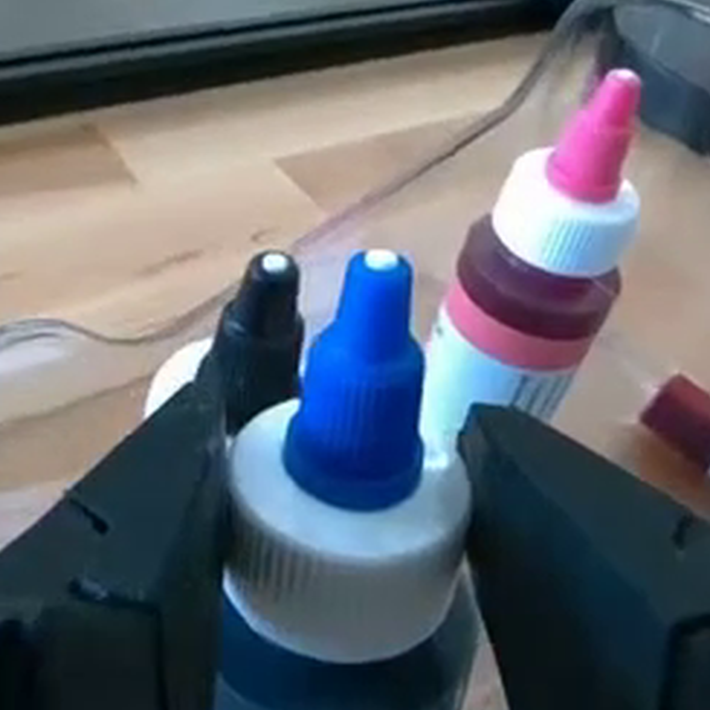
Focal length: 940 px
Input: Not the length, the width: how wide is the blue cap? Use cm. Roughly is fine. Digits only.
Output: 1
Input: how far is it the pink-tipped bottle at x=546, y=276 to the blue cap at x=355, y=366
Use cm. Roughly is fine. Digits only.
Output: 12
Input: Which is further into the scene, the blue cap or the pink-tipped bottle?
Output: pink-tipped bottle
